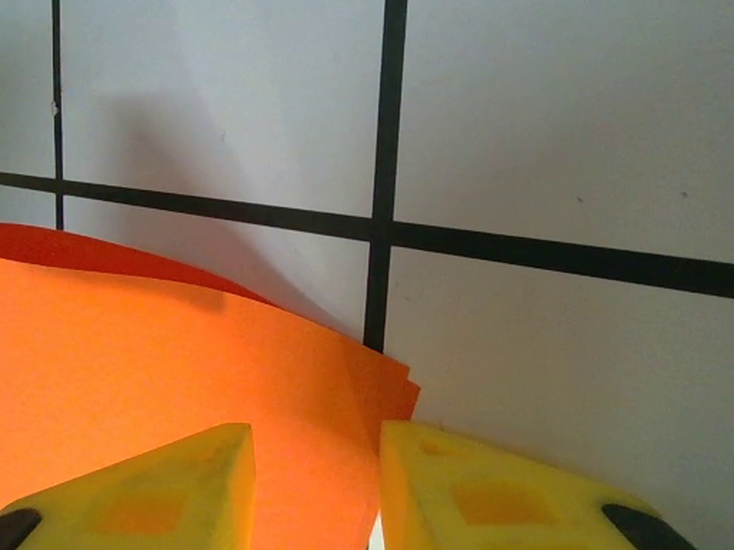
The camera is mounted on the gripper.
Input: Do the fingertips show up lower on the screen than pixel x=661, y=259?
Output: yes
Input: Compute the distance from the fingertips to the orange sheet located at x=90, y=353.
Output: approx. 0.044 m
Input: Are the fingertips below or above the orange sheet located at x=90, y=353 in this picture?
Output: below
